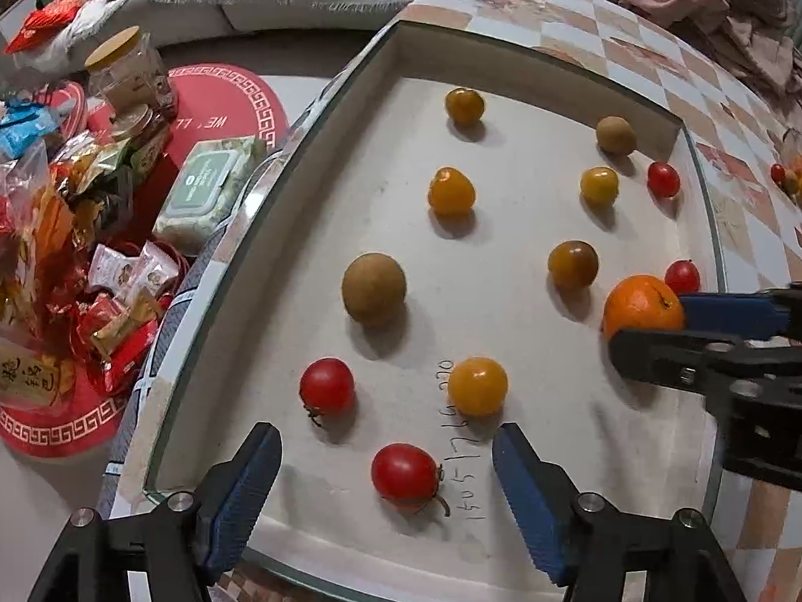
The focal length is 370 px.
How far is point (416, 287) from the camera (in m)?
0.15
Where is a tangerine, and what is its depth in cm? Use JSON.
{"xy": [639, 302], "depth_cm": 11.9}
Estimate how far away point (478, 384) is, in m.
0.12
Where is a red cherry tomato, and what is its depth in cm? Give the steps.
Pixel: (328, 391)
Edge pixels: (321, 359), (331, 413)
Size in pixels = √((331 - 321)² + (413 - 359)²) = 55 px
Physical size ≈ 1.9 cm
Distance = focal length × physical size / size in pixels = 370 × 1.9 / 55 = 12.8 cm
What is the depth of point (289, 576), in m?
0.09
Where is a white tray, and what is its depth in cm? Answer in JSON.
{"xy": [351, 192], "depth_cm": 16.9}
